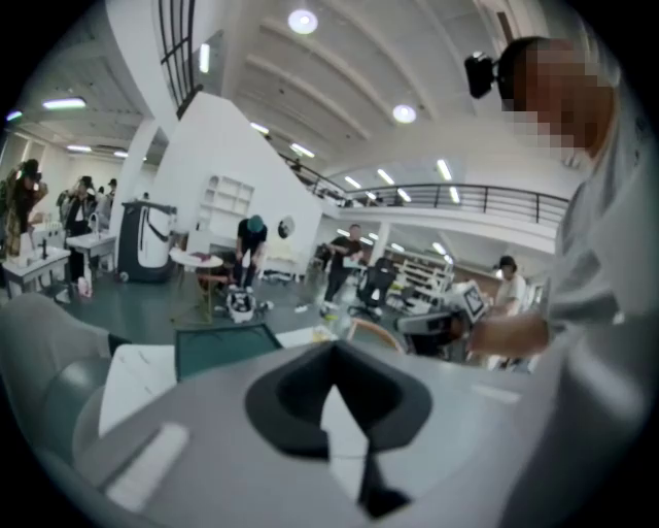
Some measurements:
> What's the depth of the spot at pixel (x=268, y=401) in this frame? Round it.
0.05 meters
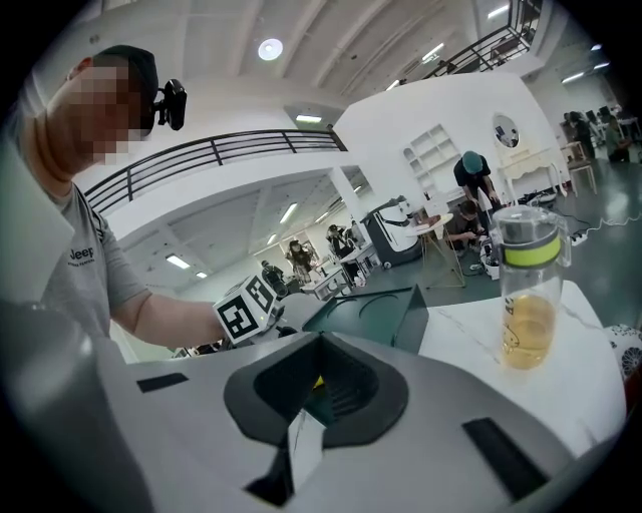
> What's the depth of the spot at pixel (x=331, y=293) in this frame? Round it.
2.60 meters
